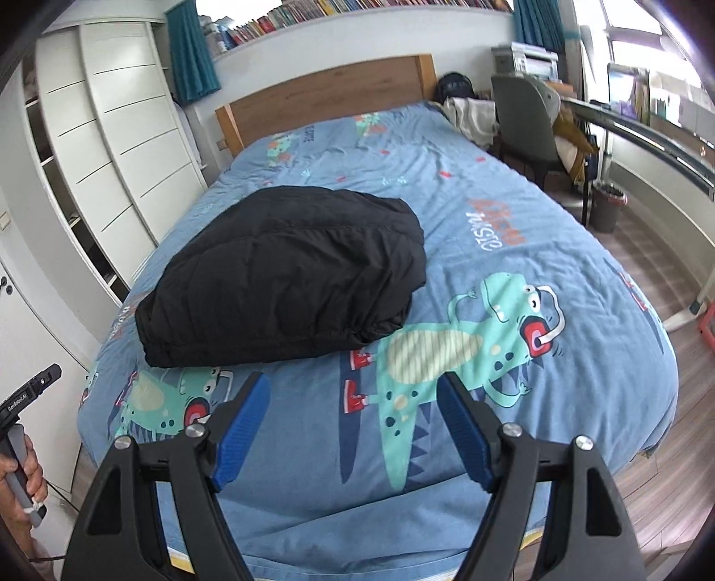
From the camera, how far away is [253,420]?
95 millimetres

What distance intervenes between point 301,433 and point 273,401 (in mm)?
69

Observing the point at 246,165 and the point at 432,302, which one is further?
the point at 246,165

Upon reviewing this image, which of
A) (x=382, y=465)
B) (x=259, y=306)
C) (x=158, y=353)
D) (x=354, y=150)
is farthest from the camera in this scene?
(x=354, y=150)

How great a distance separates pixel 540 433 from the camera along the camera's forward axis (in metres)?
0.25

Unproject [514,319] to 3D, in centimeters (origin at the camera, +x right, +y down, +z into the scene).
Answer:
(23.9, 2.8, 35.7)

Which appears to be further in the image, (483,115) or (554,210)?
(483,115)

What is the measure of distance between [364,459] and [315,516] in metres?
0.11

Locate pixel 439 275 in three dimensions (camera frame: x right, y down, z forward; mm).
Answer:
(148, -43, 457)

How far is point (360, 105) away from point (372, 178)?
1.11 metres

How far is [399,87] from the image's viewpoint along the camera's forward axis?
140.8 cm

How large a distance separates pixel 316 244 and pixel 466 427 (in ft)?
1.09

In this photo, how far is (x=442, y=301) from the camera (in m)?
0.41

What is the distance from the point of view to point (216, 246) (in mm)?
414

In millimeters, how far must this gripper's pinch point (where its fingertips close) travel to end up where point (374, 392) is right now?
232

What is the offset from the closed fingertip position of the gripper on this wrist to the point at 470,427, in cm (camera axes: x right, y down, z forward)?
(3.7, 0.5, -5.2)

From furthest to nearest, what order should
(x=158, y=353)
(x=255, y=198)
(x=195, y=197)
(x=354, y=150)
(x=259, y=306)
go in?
(x=195, y=197) > (x=354, y=150) > (x=255, y=198) > (x=158, y=353) > (x=259, y=306)

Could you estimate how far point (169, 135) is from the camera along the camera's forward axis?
1.29 metres

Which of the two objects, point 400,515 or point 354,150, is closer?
point 400,515

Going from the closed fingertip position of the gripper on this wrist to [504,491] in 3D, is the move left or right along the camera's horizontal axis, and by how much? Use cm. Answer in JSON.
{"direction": "right", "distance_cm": 3.6}

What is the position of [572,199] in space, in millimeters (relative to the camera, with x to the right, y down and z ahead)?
(1570, -728, 1401)

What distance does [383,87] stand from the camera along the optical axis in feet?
4.65

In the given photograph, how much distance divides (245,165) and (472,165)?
1298 millimetres

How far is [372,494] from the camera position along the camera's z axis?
0.28 metres

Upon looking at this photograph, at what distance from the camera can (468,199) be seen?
62.3cm

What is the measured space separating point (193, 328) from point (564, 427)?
539mm

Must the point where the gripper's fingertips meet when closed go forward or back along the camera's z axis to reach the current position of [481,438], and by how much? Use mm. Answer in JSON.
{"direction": "back", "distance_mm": 60}
